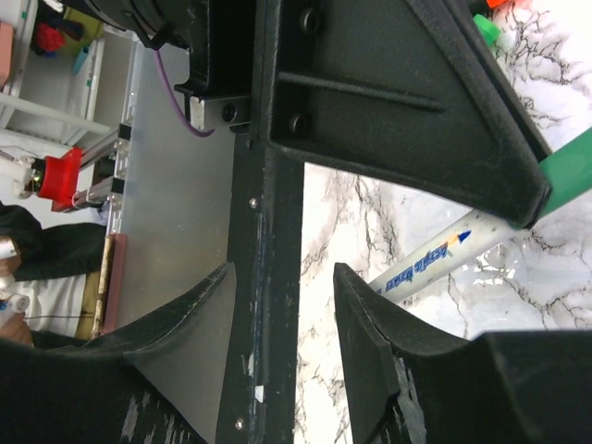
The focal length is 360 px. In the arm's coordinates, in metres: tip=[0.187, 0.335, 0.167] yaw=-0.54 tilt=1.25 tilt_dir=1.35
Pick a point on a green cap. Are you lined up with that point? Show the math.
Green cap: pixel (490, 31)
Going straight down, the gripper lands at: (439, 288)
Error right in the image ≈ 0.064 m
Error up in the image ≈ 0.166 m
Image right, in the arm's axes = (cos(yaw), sin(yaw)) = (cos(-0.54), sin(-0.54)) = (0.858, -0.514)
Image up, in the arm's axes = (-sin(yaw), cos(yaw)) = (0.514, 0.858)
Move = error right · image right + error up · image up = 0.064 · (0.858, -0.514) + 0.166 · (0.514, 0.858) = (0.140, 0.110) m
Goal = tip + move = (0.187, 0.335) + (0.140, 0.110) = (0.327, 0.445) m
Length of the move = √(0.140² + 0.110²) = 0.178 m
Lined up (within 0.02 m)? 0.178 ≥ 0.02, so no
